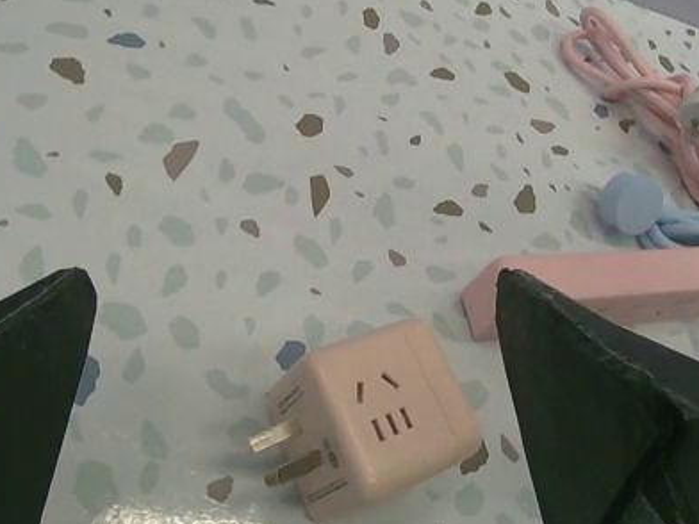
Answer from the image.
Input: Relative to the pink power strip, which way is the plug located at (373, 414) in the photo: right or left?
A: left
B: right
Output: A
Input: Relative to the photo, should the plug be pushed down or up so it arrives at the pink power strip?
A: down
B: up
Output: B
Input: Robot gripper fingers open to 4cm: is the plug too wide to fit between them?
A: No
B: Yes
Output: B
